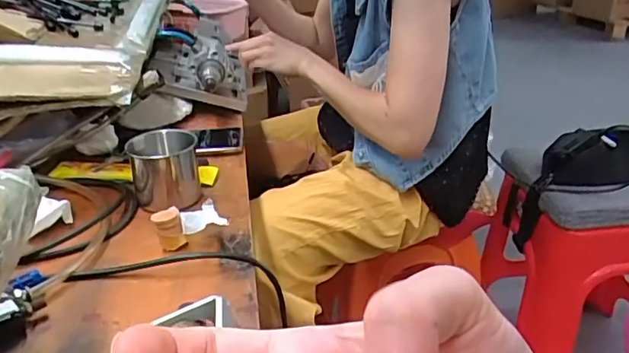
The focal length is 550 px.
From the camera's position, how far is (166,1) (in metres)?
1.04

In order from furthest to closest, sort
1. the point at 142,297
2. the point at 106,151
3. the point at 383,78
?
the point at 383,78, the point at 106,151, the point at 142,297

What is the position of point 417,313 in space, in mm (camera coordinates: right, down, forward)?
(26, 35, 140)

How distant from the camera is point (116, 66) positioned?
635 millimetres

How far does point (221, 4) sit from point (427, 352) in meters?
1.38

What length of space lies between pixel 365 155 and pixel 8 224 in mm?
613

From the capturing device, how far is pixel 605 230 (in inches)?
39.15

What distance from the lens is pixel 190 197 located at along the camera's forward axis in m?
0.62

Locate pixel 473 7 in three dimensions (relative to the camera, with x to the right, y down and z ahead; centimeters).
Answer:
(23.4, -24.9, 80.5)

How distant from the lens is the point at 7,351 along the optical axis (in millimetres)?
408

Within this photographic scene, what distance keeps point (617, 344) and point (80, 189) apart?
4.519 ft

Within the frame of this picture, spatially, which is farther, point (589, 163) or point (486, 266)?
point (486, 266)

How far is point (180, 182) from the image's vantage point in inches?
24.36

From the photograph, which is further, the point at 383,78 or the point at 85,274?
the point at 383,78

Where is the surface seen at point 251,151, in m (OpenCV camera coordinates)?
(-0.138, -0.055, 1.202)

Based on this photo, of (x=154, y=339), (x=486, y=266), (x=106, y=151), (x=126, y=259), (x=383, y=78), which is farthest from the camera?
(x=486, y=266)

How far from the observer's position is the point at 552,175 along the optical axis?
3.358 feet

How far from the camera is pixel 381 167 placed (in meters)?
0.86

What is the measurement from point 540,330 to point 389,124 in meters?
0.59

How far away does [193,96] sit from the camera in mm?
846

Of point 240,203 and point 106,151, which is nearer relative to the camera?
point 240,203

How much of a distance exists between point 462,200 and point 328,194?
0.30 metres

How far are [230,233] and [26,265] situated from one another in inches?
7.46
